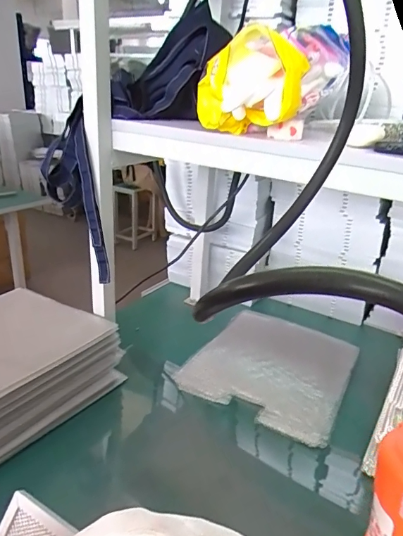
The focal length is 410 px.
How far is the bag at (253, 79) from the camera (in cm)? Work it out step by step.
Edge pixels: (198, 81), (301, 81)
Physical span ≈ 12.9 cm
Span in the image = 301 - 198 = 103 px
Distance = focal length × physical span / span in the image = 410 × 12.9 / 103 = 51.3 cm
